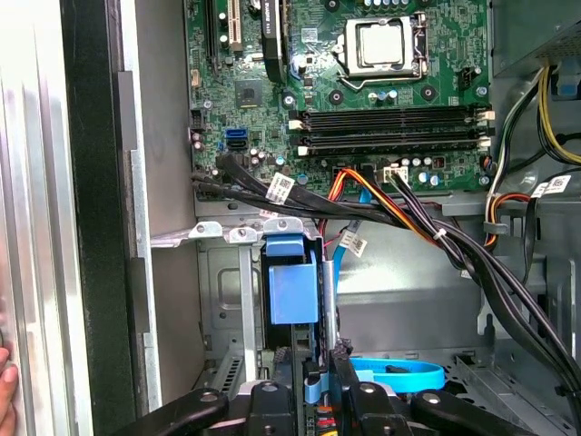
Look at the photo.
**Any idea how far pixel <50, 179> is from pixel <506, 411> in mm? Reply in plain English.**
I'd say 402 mm.

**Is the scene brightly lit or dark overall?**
Brightly lit

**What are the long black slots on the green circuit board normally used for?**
Holding memory modules

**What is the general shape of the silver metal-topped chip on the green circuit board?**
Square

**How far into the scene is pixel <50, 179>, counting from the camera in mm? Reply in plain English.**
Approximately 319 mm.

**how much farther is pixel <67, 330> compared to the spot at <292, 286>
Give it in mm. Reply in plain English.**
Depth difference is 168 mm.

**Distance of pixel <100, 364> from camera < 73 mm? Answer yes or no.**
No

